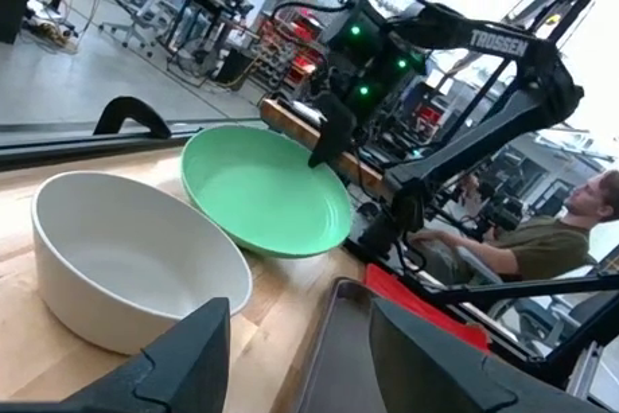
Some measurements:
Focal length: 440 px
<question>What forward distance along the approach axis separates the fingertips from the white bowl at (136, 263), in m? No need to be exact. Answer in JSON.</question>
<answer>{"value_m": 0.27}</answer>
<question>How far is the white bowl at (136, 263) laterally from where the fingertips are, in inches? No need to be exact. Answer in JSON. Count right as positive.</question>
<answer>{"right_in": -5}</answer>
